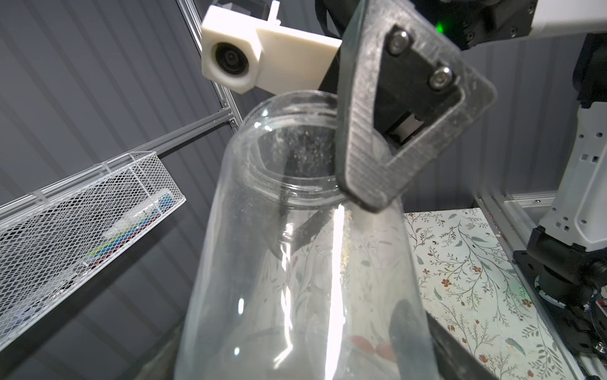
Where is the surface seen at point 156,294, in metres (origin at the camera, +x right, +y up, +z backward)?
(-0.337, -0.224, -0.486)

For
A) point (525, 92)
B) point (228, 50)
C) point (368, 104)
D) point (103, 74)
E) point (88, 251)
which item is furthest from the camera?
point (525, 92)

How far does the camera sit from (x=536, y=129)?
545mm

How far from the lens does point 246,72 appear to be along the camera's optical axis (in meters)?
0.125

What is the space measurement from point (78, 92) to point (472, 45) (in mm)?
600

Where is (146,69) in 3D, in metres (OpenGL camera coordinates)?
(-0.377, 0.271, -0.511)

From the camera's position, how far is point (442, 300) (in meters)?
0.466

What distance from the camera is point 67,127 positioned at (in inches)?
14.90

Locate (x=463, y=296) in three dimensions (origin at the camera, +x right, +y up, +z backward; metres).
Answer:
(0.347, -0.217, -0.460)

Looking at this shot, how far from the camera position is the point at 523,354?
0.359 meters

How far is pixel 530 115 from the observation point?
0.534 m

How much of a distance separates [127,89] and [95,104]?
0.076 metres

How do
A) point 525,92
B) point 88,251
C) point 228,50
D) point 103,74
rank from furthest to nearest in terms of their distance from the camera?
point 525,92
point 103,74
point 88,251
point 228,50

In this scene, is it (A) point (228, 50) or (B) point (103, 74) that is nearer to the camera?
(A) point (228, 50)

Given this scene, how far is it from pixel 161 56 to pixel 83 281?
50.9 centimetres

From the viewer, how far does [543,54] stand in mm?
478

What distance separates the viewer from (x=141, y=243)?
0.470 metres

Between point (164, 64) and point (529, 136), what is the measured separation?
0.969 metres

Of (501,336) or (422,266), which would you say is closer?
(501,336)

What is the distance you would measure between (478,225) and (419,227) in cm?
14.6

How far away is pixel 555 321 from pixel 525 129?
424 mm

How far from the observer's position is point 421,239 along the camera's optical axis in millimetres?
612
